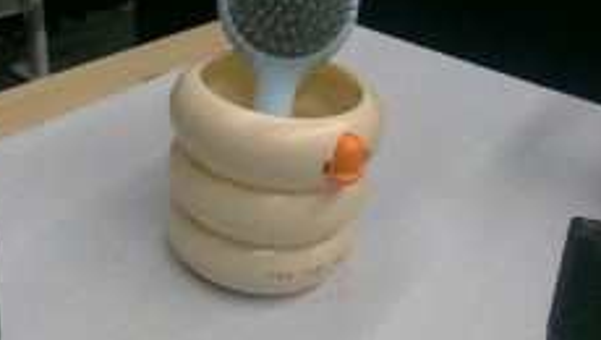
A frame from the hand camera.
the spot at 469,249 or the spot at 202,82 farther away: The spot at 469,249.
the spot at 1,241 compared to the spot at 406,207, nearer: The spot at 1,241.
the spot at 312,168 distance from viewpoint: 24.3 centimeters.
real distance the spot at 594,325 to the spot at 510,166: 38.6 centimeters.
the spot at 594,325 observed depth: 8.7 centimeters.
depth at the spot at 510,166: 45.4 centimeters.
